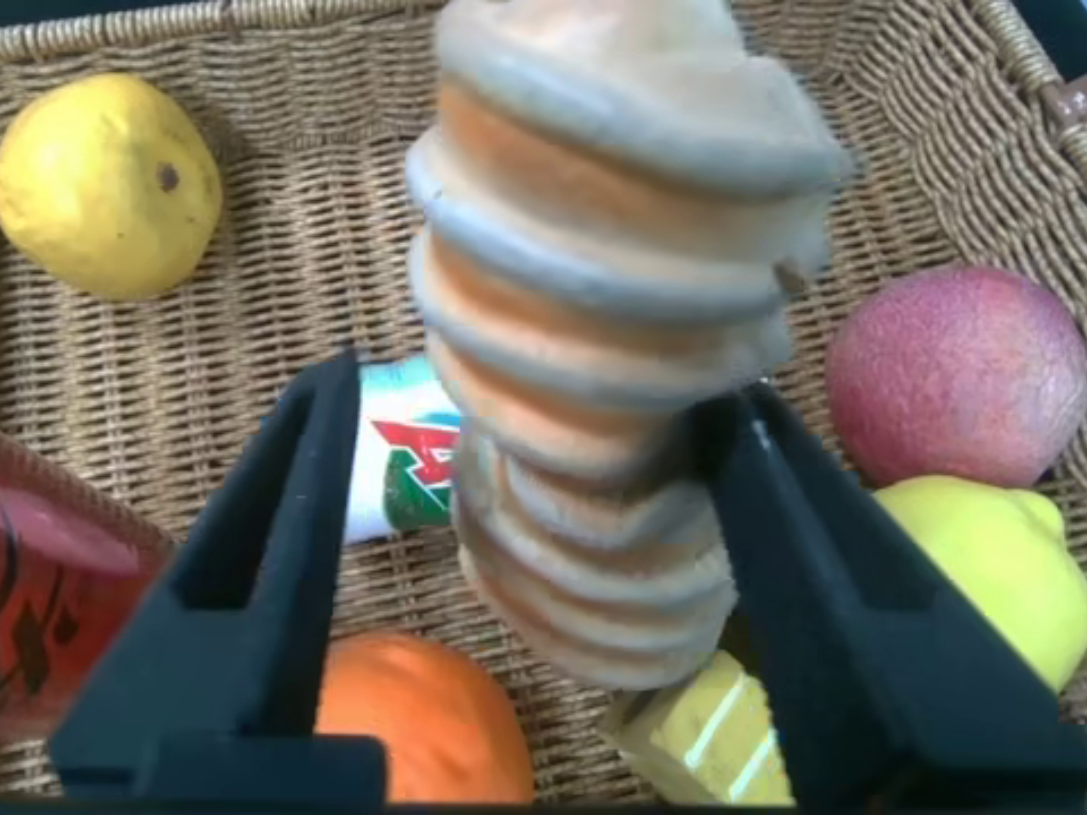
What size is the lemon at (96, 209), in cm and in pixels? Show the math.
Real size ≈ 7.2 cm
Opposite edges: (61, 280), (156, 89)
Apparent size = √((156 - 61)² + (280 - 89)²) = 213 px
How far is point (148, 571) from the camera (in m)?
0.171
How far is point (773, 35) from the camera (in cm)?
29.4
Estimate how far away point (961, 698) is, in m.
0.076
